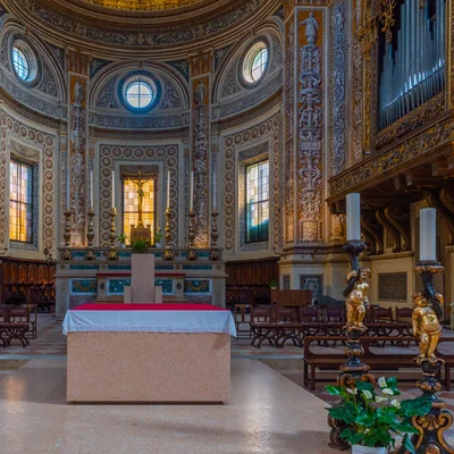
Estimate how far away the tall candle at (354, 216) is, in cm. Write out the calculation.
Edge pixels: (353, 192), (354, 240)
True size ~ 35.4 cm
Apparent size = sqrt((354 - 353)**2 + (240 - 192)**2) = 48 px
Focal length ~ 580 px
Depth = focal length * true size / apparent size = 580 * 35.4 / 48 = 427.8 cm
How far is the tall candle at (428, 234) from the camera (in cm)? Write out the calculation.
Edge pixels: (427, 207), (427, 262)
True size ~ 34.1 cm
Apparent size = 262 - 207 = 55 px
Depth = focal length * true size / apparent size = 580 * 34.1 / 55 = 359.6 cm
